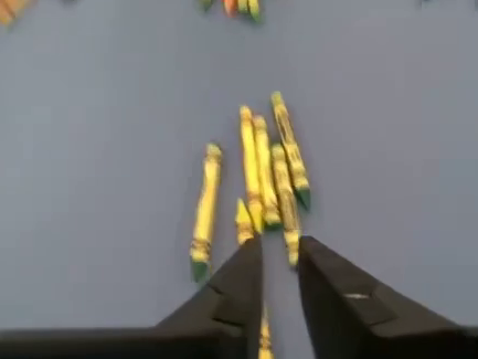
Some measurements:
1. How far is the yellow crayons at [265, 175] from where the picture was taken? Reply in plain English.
Around 215 mm.
